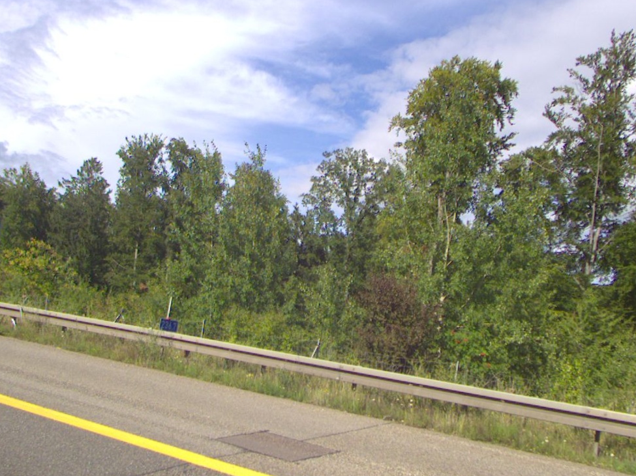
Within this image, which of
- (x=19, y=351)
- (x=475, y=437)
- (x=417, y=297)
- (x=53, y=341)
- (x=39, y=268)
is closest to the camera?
(x=475, y=437)

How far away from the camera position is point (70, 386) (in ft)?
30.3

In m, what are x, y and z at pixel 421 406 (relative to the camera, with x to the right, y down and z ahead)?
(1.80, 2.84, 11.12)

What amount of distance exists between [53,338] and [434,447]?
33.2 ft

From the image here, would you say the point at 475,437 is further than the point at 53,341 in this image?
No

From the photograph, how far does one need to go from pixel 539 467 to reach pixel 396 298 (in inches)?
453

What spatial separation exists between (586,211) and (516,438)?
46.7 metres

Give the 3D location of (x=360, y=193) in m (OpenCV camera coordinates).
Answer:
(4.82, -4.89, 75.53)

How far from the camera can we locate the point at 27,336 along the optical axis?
1505cm

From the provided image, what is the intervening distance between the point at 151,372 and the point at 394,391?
463 centimetres

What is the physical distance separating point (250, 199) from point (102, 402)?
71.8ft

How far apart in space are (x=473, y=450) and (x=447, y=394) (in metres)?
1.83

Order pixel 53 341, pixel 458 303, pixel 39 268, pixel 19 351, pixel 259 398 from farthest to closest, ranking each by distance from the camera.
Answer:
pixel 39 268 > pixel 458 303 > pixel 53 341 > pixel 19 351 > pixel 259 398

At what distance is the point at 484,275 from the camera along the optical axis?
2346 cm

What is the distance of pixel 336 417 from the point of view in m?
9.62

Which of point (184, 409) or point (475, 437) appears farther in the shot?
point (475, 437)

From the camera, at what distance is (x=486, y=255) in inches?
897

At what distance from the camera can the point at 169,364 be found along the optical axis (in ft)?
41.9

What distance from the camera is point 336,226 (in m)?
79.1

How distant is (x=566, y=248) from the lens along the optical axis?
58.9 m

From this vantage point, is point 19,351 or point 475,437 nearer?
point 475,437

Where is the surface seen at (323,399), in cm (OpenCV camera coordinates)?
(10, 272, 1107)

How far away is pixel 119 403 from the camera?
8.34 meters
